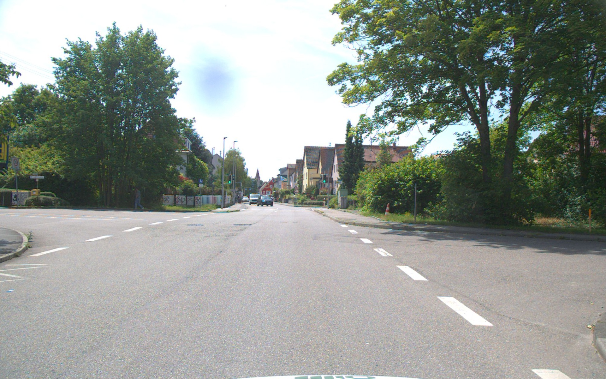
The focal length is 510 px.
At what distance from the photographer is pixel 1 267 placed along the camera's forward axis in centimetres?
997

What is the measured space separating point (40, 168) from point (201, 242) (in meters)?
36.4

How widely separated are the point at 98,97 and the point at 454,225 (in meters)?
33.3

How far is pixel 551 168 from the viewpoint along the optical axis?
81.3 ft

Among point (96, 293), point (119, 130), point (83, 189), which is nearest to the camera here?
point (96, 293)

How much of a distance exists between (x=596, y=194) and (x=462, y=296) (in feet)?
56.6

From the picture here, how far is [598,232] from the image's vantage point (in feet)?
59.1

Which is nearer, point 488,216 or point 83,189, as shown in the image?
point 488,216

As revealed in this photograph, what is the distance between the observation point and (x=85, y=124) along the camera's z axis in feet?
124

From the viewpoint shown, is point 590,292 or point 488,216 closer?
point 590,292

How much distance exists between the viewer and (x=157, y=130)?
42.2m

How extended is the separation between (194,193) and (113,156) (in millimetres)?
20628

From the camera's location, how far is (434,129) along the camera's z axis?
2487 centimetres

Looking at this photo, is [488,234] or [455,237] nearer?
[455,237]

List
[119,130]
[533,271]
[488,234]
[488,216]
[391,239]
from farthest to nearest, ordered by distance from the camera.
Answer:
[119,130]
[488,216]
[488,234]
[391,239]
[533,271]

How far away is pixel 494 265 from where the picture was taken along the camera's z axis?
10.7m

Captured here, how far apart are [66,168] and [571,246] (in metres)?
38.9

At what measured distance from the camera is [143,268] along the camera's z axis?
9.60m

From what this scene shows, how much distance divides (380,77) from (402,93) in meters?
3.91

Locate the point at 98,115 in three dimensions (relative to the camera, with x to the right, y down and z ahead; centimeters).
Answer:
(-1596, -513, 3880)

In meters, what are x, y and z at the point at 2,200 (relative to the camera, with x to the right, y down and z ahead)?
(-23.83, 1.02, 39.77)

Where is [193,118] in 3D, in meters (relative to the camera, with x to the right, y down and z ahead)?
(-9.84, -5.57, 43.79)

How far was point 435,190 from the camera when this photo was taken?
2821 centimetres
